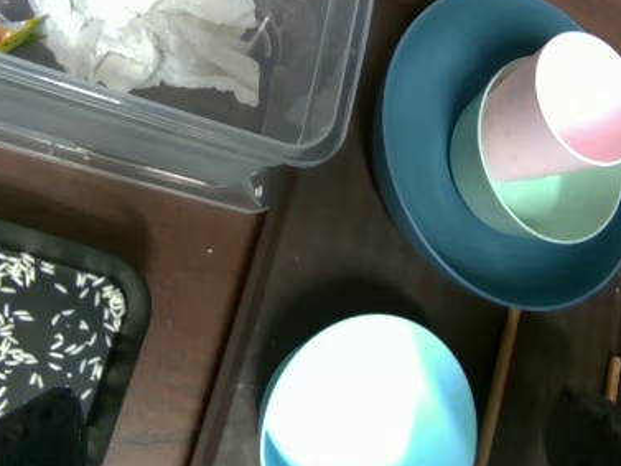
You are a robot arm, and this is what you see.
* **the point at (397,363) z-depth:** 30.4 centimeters
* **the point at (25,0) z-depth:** 26.4 centimeters
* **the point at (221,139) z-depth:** 20.7 centimeters
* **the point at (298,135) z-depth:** 24.9 centimeters
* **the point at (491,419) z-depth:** 34.7 centimeters
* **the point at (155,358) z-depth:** 27.8 centimeters
